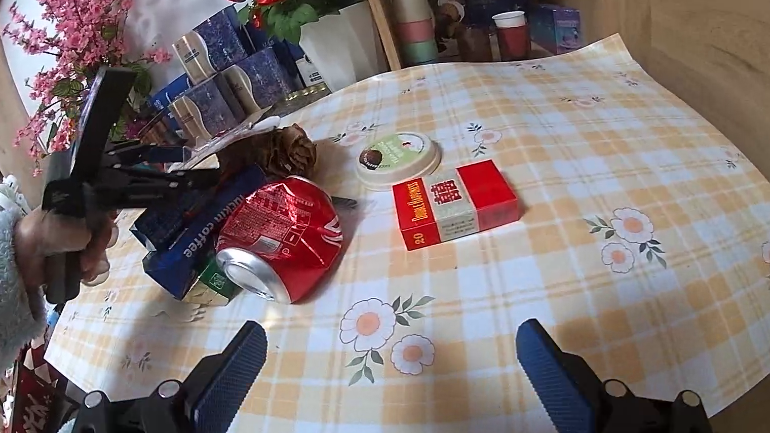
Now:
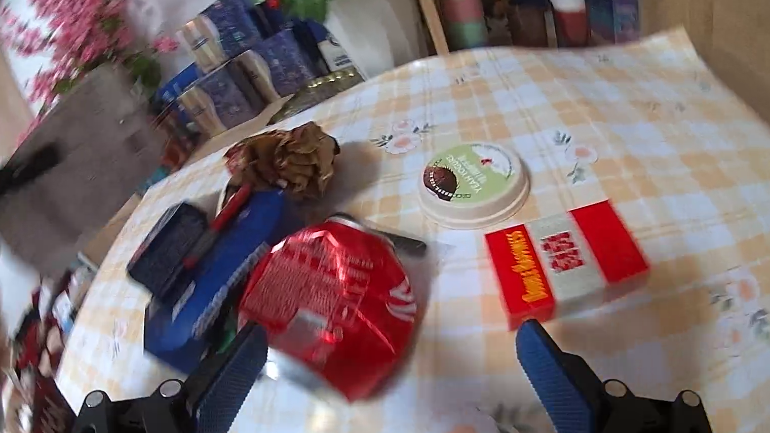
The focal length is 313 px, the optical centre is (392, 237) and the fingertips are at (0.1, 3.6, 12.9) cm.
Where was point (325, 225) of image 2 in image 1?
[283, 180]
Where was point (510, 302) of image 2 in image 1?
[402, 223]
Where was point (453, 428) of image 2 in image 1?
[362, 315]
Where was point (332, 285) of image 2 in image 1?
[285, 221]
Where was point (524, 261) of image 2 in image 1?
[416, 199]
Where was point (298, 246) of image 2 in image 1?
[264, 194]
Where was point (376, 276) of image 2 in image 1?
[315, 214]
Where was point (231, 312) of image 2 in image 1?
[213, 240]
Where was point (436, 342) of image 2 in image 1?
[356, 260]
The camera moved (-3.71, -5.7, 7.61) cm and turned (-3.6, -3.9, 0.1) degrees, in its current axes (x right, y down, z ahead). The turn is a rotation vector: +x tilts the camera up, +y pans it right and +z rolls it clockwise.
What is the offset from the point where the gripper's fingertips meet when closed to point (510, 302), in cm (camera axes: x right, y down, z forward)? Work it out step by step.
Match in image 1: (402, 223)
Lens distortion: small
With the camera's turn undone = (402, 223) rotated by (3.6, 3.9, -0.1) degrees = (423, 203)
Disparity in y = 203 - 302 = -99 px
Pixels from centre = 203 - 237 = -34 px
Depth = (focal length * move down - pixels from centre * move ahead) / disparity = (313 * (-5.7) - (-34) * 7.61) / (-99) = (-1784.1 - (-258.74)) / (-99) = -1525.36 / (-99) = 15.4 cm
Right of the camera: about 6.2 cm
Down from the camera: about 3.4 cm
Offset = (right, down, depth) - fingertips = (6.2, 3.4, 15.4) - (0.1, 3.6, 12.9) = (6.1, -0.2, 2.5) cm
Between the fingers? no
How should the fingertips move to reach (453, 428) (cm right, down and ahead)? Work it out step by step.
Match in image 1: (362, 315)
Lens distortion: too large to triangulate
Depth: about 13.6 cm
Right of the camera: about 3.1 cm
Down from the camera: about 9.8 cm
Offset = (right, down, depth) - fingertips = (3.1, 9.8, 13.6) - (0.1, 3.6, 12.9) = (3.0, 6.2, 0.7) cm
Between the fingers? no
